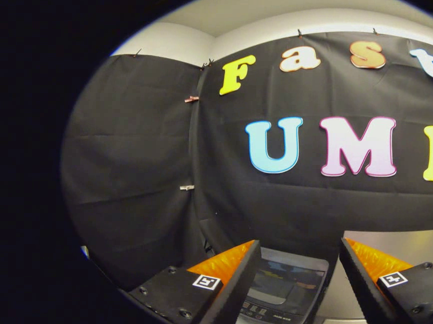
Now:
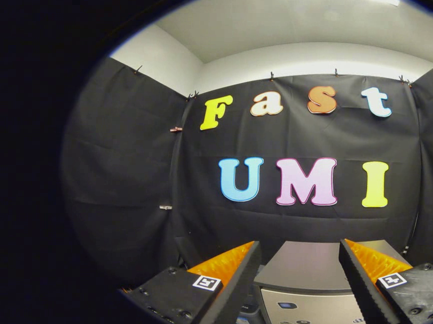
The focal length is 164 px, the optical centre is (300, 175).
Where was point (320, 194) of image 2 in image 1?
[377, 162]
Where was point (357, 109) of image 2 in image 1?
[409, 67]
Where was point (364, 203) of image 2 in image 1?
[426, 175]
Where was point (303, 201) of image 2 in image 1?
[355, 170]
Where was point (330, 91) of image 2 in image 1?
[375, 46]
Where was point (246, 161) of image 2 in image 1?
[280, 122]
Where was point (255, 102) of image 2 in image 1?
[284, 58]
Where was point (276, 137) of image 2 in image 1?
[317, 92]
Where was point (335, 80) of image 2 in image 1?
[377, 37]
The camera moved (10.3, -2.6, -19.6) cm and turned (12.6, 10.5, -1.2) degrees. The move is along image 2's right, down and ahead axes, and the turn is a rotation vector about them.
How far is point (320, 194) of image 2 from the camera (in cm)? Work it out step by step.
Same point in image 1: (377, 162)
Lens distortion: too large to triangulate
Estimated depth ≈ 93.8 cm
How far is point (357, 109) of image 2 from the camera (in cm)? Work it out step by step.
Same point in image 1: (409, 67)
Lens distortion: too large to triangulate
Estimated depth ≈ 96.8 cm
